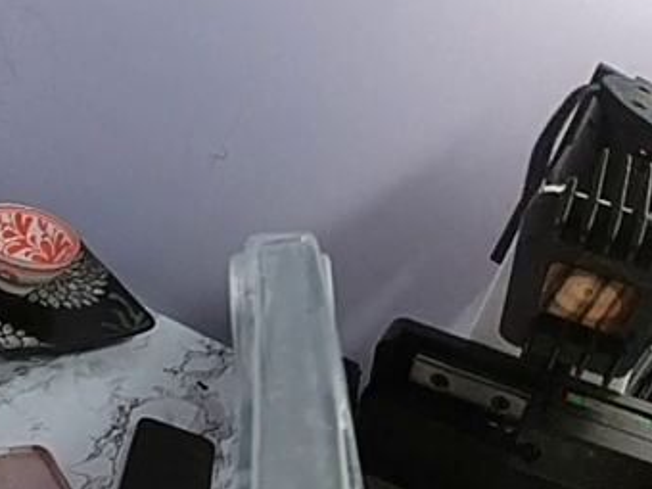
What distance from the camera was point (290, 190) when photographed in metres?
0.73

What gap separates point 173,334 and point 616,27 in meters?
0.59

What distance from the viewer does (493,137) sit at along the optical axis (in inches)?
26.87

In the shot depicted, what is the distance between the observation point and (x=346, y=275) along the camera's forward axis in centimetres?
75.1

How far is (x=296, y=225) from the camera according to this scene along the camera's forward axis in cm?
74.2

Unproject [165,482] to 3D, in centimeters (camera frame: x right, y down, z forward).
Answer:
(-12.4, 18.7, 47.4)

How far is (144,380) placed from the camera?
0.59m

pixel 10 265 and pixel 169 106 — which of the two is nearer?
pixel 10 265

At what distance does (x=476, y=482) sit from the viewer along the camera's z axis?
19.4 centimetres

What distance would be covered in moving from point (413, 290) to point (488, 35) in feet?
0.98

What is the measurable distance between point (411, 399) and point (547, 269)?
0.263ft

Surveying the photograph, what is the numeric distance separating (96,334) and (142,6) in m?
0.38

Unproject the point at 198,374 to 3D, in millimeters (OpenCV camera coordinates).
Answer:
(-128, 132, 638)

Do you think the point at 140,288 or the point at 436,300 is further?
the point at 140,288

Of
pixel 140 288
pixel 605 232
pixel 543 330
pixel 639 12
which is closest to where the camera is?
pixel 605 232

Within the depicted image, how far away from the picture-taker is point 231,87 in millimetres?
708

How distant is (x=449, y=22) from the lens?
65.5 centimetres

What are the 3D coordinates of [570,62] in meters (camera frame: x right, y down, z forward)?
(0.265, -0.194, 0.647)

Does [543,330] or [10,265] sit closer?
[543,330]

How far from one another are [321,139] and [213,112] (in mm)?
127

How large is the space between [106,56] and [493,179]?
471mm

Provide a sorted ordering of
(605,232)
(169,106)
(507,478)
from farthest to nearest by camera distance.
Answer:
(169,106), (507,478), (605,232)

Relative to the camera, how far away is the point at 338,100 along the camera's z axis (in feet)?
2.29
